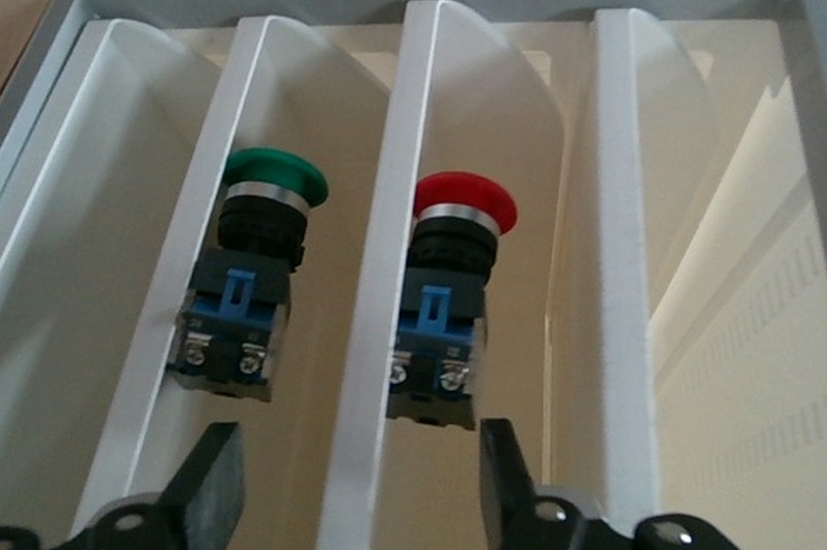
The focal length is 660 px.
Q: If this photo were cut into a left photo and a right photo, which one, right or left, would the green-capped button at (260, 163) mostly fit into?
A: Left.
Q: Quick one: tapping the red-capped button at (445, 187) to move it farther from the green-capped button at (260, 163). right or left side, as seen in the image?
A: Left.
